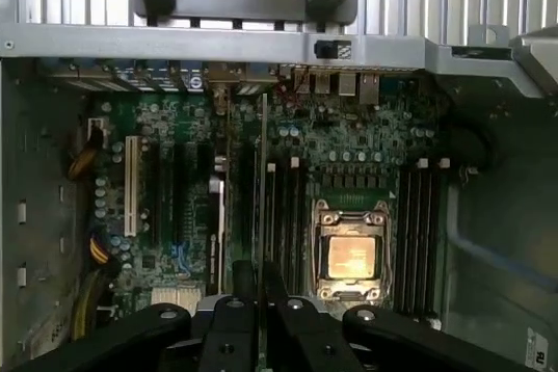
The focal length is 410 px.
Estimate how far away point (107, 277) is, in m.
0.295
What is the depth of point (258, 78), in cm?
25.5
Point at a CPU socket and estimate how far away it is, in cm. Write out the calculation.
Pixel: (351, 247)
Edges: (351, 211), (351, 300)
Size in pixels = 300 - 211 = 89 px
Actual size ~ 8.3 cm
Depth = focal length * actual size / size in pixels = 410 * 8.3 / 89 = 38.2 cm
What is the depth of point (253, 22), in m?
0.383
